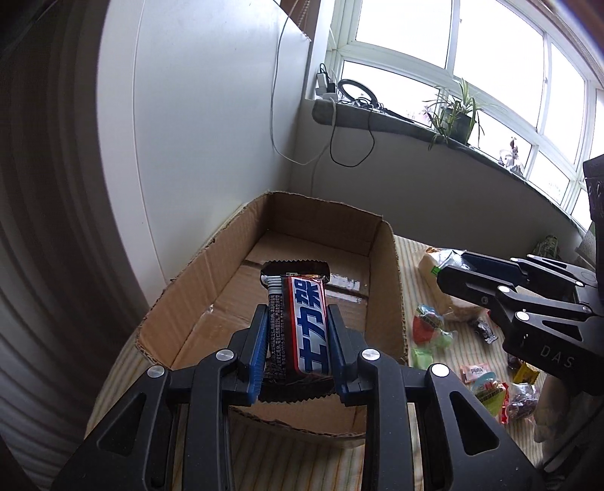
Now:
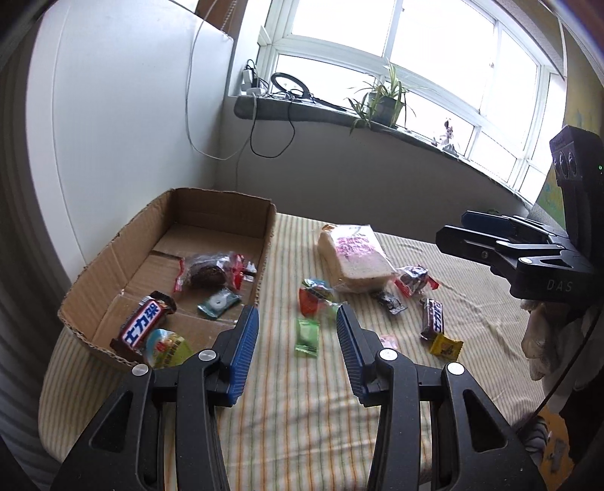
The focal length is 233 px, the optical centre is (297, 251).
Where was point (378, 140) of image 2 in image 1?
[455, 157]
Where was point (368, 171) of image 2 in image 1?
[443, 189]
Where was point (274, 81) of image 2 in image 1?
[340, 88]
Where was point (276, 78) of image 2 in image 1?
[343, 85]
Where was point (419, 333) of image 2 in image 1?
[506, 363]
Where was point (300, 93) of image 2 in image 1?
[368, 101]
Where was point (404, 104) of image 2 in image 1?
[477, 122]
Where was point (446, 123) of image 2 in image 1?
[512, 142]
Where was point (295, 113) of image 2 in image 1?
[375, 123]
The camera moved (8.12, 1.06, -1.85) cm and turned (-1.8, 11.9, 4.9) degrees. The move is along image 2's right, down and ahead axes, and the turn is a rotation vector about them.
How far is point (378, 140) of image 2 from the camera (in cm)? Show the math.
Same point in image 1: (455, 157)
Lens distortion: too large to triangulate
Depth by eye ≈ 67.6 cm
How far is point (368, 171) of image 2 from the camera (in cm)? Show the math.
Same point in image 1: (443, 189)
Lens distortion: too large to triangulate
Depth by eye ≈ 73.7 cm
